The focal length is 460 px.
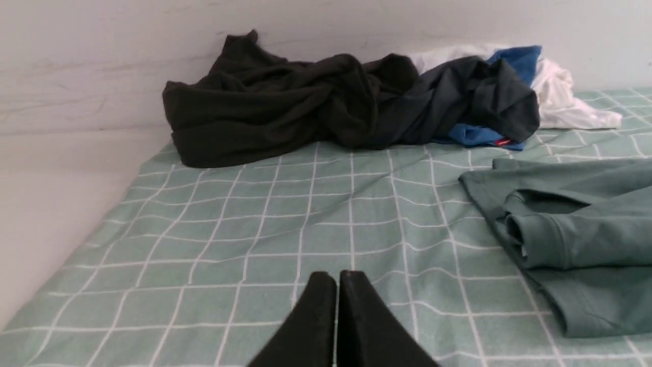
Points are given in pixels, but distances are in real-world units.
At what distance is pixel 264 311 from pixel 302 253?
74mm

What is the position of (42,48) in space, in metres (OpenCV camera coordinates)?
(-0.478, -0.234, 0.770)

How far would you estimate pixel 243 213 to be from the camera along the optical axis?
49.6cm

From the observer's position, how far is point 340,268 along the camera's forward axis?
15.64 inches

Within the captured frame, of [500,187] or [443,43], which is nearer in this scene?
[500,187]

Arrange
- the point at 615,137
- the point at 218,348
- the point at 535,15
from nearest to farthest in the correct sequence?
1. the point at 218,348
2. the point at 615,137
3. the point at 535,15

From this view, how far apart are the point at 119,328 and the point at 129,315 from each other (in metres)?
0.014

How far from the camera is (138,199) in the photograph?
54.5 cm

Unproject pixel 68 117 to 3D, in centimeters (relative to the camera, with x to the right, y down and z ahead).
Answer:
(-46.8, -12.9, 83.2)

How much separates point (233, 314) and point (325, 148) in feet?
1.016

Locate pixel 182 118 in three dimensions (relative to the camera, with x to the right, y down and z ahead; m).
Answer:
(-0.191, -0.094, 0.606)

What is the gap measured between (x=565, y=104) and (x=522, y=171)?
192 mm

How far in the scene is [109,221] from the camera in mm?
503

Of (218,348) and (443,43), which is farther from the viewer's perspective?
(443,43)

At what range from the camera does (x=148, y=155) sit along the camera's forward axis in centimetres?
71.3

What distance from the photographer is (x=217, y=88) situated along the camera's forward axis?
0.630 metres

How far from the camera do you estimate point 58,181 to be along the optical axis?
66.0 cm

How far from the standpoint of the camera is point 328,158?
59.5 centimetres

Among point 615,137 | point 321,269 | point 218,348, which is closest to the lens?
point 218,348

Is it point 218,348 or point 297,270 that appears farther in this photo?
point 297,270

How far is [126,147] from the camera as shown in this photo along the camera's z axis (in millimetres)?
753

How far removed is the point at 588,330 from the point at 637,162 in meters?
0.263

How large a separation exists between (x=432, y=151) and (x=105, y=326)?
40.8 cm
